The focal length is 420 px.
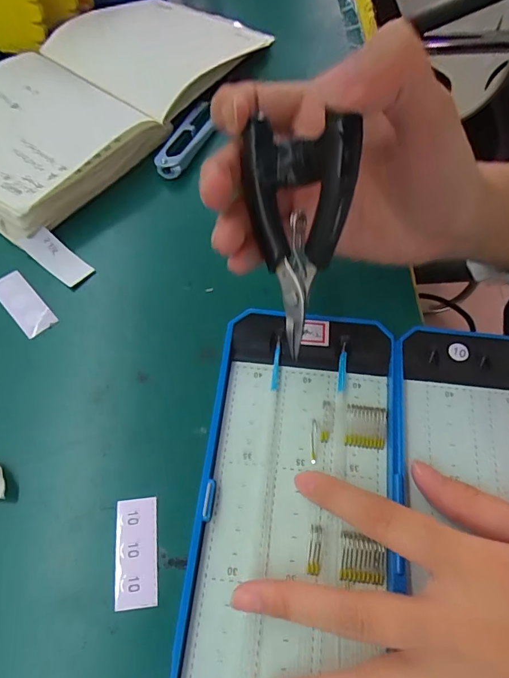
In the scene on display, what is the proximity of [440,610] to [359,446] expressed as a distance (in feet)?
0.253

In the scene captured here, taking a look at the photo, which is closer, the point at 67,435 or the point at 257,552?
the point at 257,552

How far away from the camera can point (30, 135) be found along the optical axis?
28.6cm

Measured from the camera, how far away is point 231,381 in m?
0.216

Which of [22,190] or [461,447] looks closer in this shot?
[461,447]

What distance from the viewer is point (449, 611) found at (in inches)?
5.19

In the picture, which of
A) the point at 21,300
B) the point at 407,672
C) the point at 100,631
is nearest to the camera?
the point at 407,672

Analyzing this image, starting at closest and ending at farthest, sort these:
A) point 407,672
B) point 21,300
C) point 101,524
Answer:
point 407,672 → point 101,524 → point 21,300

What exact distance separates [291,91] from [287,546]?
0.200 meters

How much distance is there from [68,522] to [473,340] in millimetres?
221

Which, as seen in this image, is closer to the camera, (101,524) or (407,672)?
(407,672)

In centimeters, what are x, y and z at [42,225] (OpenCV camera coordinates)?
(-12.7, -6.5, 26.6)

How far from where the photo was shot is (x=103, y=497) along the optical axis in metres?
0.190

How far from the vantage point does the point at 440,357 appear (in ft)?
0.715

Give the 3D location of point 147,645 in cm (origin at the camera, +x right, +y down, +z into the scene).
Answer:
(-4.4, 12.7, 15.7)

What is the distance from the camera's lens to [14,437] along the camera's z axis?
0.209 meters

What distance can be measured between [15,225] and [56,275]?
0.124 ft

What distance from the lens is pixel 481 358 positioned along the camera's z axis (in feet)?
0.712

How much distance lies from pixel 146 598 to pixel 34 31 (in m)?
0.410

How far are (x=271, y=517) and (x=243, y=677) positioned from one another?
2.47 inches

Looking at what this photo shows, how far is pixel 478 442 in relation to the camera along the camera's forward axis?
19.9 cm

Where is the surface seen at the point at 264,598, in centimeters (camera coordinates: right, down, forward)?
(0.4, 10.0, 14.8)

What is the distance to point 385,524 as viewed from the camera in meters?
0.150
